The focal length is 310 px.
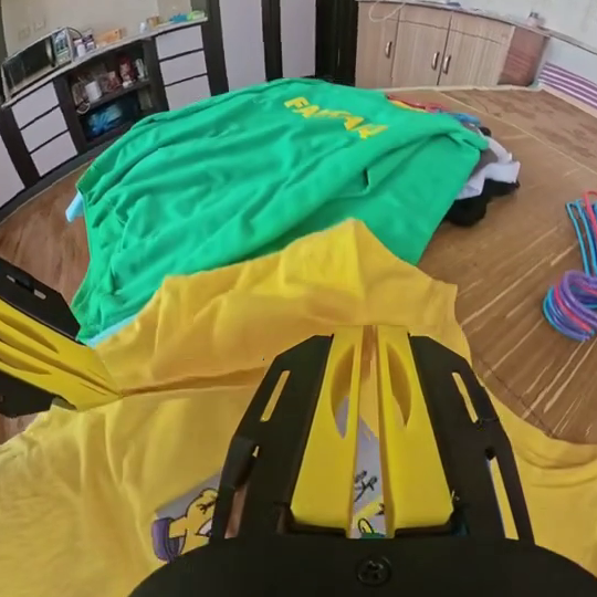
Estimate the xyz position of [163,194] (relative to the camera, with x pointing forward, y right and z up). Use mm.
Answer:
(423, -198, 149)

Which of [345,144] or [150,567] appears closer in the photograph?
[150,567]

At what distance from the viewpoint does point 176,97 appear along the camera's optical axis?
7.439 feet

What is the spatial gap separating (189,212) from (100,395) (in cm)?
24.9

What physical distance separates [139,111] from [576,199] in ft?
10.053

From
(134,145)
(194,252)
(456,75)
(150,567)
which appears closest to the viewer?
(150,567)

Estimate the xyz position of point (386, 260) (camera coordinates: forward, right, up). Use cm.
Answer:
(31.4, 9.1, 4.1)

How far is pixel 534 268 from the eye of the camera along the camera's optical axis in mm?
319

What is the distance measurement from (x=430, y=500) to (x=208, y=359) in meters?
0.223

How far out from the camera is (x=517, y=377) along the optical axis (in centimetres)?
23.4

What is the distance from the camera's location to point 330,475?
6.3 centimetres

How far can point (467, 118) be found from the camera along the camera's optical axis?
2.060 ft

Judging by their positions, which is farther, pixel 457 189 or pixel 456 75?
pixel 456 75

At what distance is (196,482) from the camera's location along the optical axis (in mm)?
208

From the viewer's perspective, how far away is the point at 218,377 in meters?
0.249

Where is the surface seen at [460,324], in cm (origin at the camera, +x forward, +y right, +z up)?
(27.8, 16.1, -2.4)

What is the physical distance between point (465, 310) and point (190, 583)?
1.045 feet

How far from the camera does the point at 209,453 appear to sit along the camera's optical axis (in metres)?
0.219

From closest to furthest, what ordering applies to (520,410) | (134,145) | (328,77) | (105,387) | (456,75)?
(520,410) → (105,387) → (134,145) → (456,75) → (328,77)

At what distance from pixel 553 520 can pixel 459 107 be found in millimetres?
1024

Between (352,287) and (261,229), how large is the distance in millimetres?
114

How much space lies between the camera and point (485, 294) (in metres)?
0.299

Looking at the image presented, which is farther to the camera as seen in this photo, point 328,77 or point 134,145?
point 328,77
